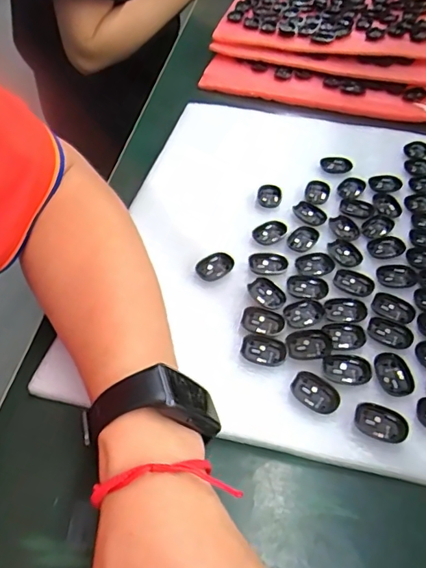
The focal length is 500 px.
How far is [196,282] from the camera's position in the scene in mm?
342

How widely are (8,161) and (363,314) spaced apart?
232mm

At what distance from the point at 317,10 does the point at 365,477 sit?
1.845 ft

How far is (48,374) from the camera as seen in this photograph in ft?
0.949

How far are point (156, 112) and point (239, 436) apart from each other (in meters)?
0.570

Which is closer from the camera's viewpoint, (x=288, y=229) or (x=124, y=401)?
(x=124, y=401)

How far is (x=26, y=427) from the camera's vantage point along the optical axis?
281 millimetres

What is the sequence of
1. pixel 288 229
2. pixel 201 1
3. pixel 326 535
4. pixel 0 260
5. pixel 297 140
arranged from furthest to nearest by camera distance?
pixel 201 1 → pixel 297 140 → pixel 288 229 → pixel 0 260 → pixel 326 535

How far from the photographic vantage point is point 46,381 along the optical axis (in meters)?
0.288

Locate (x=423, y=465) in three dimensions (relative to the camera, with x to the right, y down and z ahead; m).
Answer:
(0.109, 0.094, 0.261)

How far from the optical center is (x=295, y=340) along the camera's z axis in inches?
12.06

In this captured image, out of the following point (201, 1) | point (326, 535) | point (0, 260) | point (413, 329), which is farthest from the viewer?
point (201, 1)

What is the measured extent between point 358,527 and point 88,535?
0.437ft

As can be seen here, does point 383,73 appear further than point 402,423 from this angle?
Yes

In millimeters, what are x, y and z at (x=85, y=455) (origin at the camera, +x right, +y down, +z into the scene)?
(-69, 93, 272)

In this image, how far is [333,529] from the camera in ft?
0.818

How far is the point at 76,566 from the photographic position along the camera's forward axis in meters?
0.236

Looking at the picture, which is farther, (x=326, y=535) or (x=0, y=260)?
(x=0, y=260)

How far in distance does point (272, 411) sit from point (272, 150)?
0.319 m

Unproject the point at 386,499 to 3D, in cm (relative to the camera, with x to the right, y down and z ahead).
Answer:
(8.9, 11.1, 25.8)

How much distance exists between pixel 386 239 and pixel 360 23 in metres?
0.357

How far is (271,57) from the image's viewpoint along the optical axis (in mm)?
564

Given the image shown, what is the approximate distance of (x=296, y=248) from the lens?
365 mm
